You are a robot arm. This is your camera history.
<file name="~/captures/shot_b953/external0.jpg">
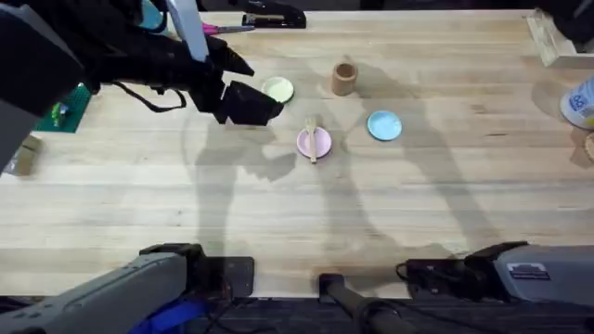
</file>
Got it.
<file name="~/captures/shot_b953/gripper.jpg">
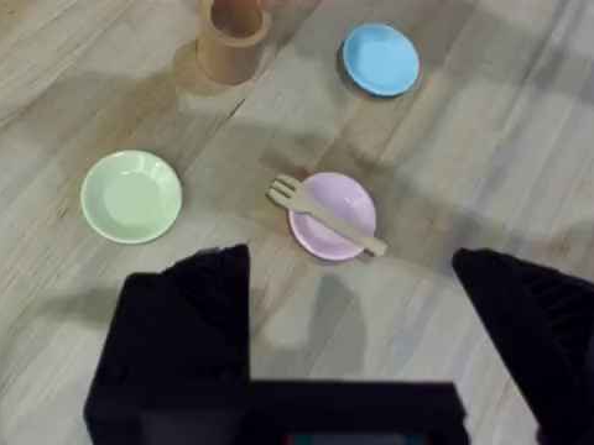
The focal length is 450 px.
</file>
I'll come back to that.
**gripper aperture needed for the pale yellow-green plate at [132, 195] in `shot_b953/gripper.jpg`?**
80 millimetres

